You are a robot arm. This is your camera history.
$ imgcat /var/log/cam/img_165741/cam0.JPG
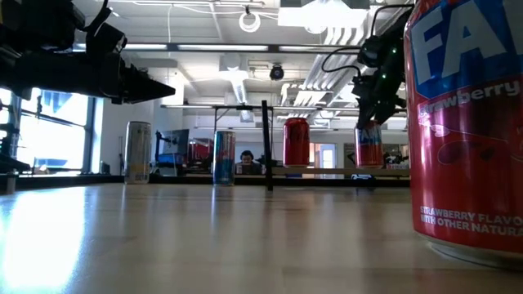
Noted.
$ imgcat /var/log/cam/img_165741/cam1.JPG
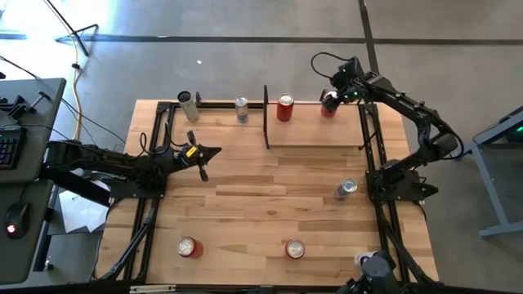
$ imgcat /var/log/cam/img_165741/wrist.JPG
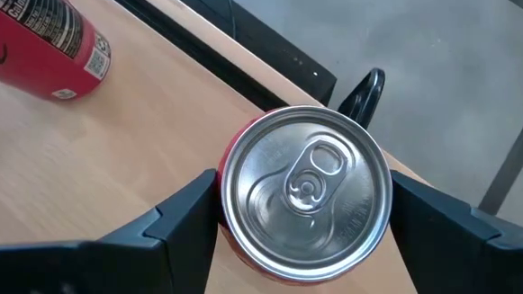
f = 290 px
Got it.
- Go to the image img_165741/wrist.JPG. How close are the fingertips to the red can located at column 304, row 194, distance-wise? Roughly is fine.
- ~17 mm
